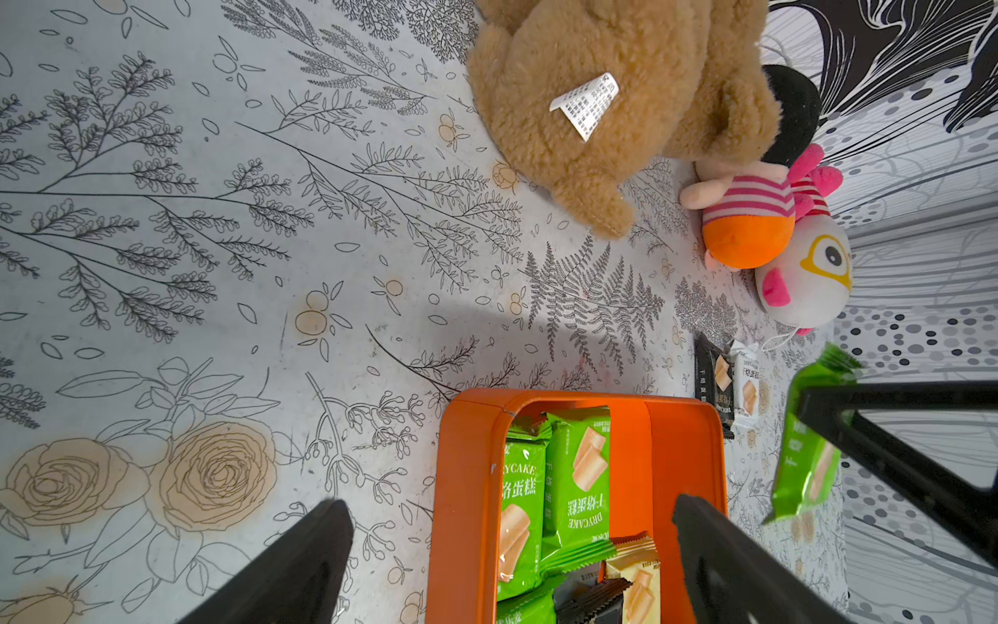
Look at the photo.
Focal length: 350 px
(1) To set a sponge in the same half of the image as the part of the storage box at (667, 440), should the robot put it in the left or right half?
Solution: right
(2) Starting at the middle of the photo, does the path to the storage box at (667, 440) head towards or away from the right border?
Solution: towards
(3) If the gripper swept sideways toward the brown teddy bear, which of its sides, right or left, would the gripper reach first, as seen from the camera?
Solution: left
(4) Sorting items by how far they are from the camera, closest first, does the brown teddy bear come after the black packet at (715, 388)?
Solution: no
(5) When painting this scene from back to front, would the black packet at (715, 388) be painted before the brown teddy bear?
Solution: yes
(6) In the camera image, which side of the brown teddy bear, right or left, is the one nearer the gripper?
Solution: left
